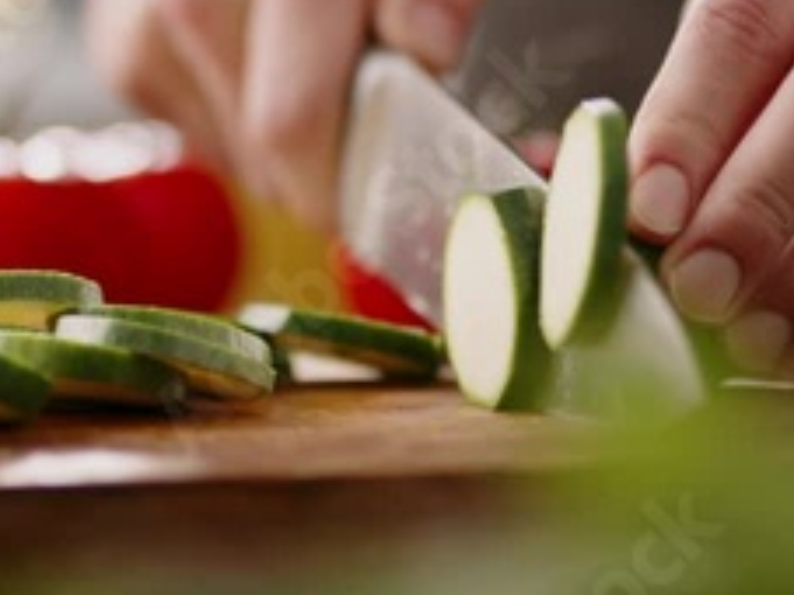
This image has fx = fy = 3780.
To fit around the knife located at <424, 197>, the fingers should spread 4 cm.
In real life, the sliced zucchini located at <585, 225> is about 4 cm long.
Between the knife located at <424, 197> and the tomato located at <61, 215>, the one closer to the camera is the knife.
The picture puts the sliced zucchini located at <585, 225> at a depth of 63 cm.
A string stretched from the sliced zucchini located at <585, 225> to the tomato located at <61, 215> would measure 27 cm.
